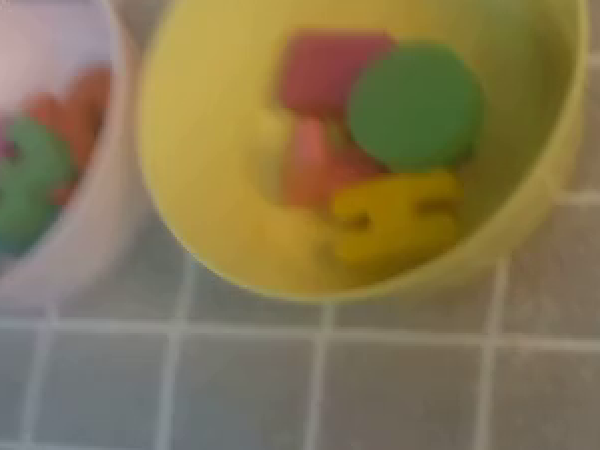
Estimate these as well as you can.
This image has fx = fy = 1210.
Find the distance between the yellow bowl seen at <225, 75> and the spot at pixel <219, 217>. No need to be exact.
About 2 in
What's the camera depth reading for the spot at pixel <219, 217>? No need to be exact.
About 13 in
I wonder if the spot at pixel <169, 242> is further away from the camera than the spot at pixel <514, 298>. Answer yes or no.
Yes
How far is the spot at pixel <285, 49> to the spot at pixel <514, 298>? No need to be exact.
About 4 in
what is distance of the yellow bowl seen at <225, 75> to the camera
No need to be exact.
About 14 in
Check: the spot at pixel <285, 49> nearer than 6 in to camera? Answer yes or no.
No
